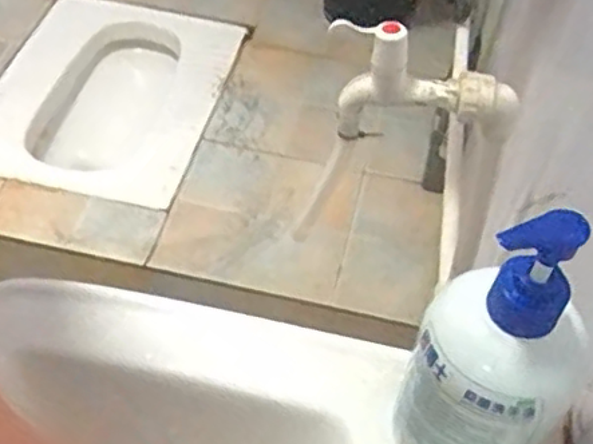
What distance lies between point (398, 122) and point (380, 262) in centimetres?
40.7

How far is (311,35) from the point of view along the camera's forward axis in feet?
5.189

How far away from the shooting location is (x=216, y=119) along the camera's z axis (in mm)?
1438

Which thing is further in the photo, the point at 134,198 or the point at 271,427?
the point at 134,198

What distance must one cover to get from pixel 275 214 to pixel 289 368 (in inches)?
31.66

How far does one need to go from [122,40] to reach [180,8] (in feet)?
0.462

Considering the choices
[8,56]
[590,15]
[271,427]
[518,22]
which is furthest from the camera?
[8,56]

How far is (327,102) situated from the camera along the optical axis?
1.487 metres

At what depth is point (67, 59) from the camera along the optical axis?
1.569 meters

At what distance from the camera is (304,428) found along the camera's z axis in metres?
0.436

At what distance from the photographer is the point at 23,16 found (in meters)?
1.584

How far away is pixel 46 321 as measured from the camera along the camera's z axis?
18.07 inches

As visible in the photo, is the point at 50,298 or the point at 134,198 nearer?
the point at 50,298

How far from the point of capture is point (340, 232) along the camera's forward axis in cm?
131.0

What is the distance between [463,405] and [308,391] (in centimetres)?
13.0

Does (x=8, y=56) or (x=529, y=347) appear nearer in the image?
(x=529, y=347)

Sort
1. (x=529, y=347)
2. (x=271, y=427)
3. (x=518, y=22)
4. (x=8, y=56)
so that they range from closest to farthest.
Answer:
(x=529, y=347)
(x=271, y=427)
(x=518, y=22)
(x=8, y=56)

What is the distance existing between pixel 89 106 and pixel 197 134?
0.794ft

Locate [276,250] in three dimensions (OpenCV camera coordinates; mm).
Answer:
(-32, 47, 1242)

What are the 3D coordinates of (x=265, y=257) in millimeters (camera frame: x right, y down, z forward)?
(-49, 58, 1241)

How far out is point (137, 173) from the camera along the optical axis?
1.353 meters

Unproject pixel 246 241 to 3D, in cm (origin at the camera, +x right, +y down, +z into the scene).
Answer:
(-8.0, 3.2, 125.6)

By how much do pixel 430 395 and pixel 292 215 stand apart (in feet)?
2.993
